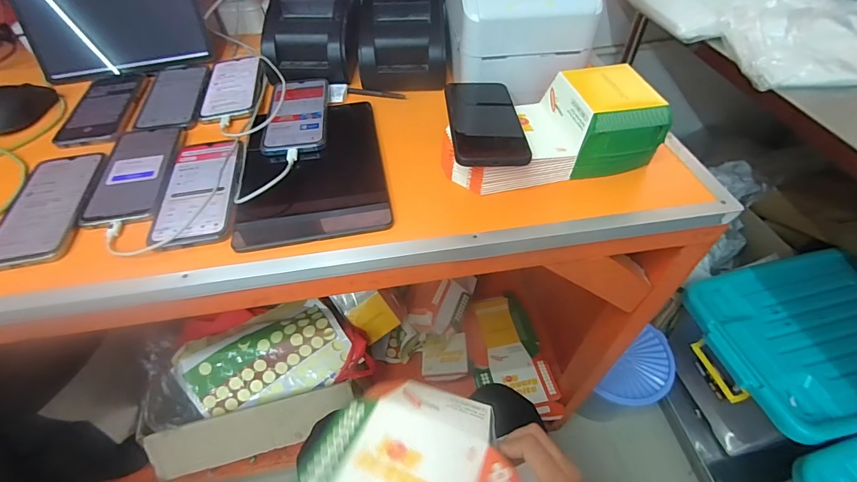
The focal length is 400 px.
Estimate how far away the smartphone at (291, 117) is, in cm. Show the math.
Opposite edges: (301, 81), (301, 153)
True size across the view ≈ 9.8 cm
Size in the image = 153 - 81 = 72 px
Distance = focal length × true size / size in the image = 400 × 9.8 / 72 = 54.4 cm
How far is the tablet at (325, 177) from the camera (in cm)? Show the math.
Opposite edges: (233, 225), (389, 198)
True size across the view ≈ 19.4 cm
Size in the image = √((389 - 233)² + (225 - 198)²) = 158 px
Distance = focal length × true size / size in the image = 400 × 19.4 / 158 = 49.1 cm
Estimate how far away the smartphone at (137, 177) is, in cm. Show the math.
Opposite edges: (80, 224), (183, 129)
True size across the view ≈ 16.9 cm
Size in the image = √((183 - 80)² + (224 - 129)²) = 140 px
Distance = focal length × true size / size in the image = 400 × 16.9 / 140 = 48.3 cm
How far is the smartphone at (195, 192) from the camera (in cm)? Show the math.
Opposite edges: (205, 144), (186, 246)
True size across the view ≈ 12.0 cm
Size in the image = √((205 - 186)² + (246 - 144)²) = 104 px
Distance = focal length × true size / size in the image = 400 × 12.0 / 104 = 46.2 cm
